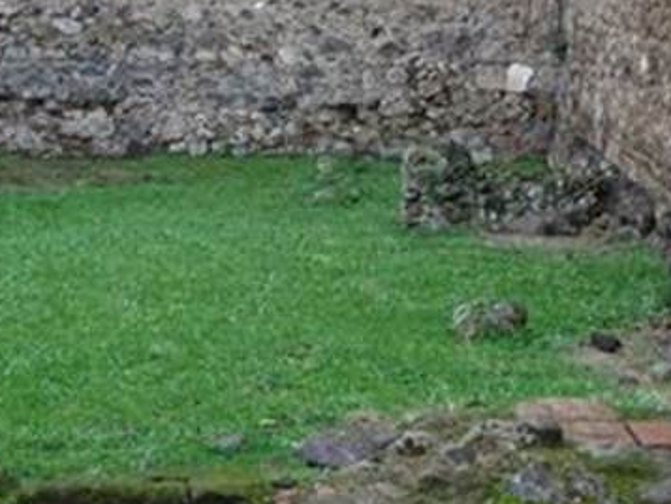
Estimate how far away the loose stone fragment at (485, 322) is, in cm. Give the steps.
Edges: (451, 320), (528, 320)
True span ≈ 41.8 cm
Span in the image = 528 - 451 = 77 px
Focal length ≈ 1620 px
Distance = focal length × true span / span in the image = 1620 × 41.8 / 77 = 879.4 cm
